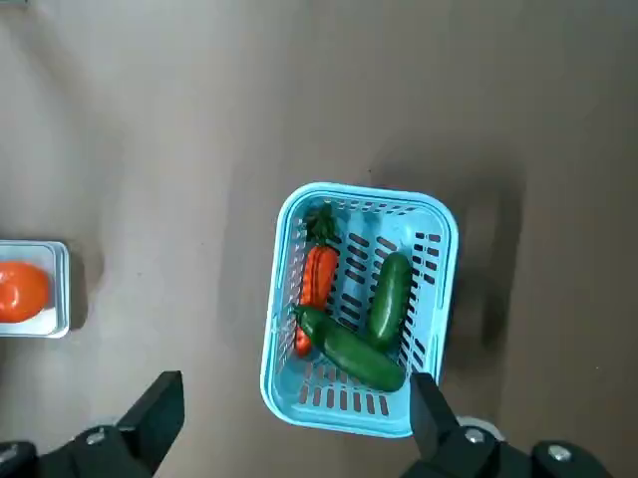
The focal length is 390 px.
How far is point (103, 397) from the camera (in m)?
0.607
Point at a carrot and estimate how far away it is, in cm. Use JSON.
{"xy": [317, 278], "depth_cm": 54.0}
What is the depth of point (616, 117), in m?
0.550
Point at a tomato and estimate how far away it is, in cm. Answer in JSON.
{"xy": [23, 293], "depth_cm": 51.5}
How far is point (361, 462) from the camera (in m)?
0.591
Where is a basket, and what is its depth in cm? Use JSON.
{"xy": [364, 194], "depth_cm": 42.0}
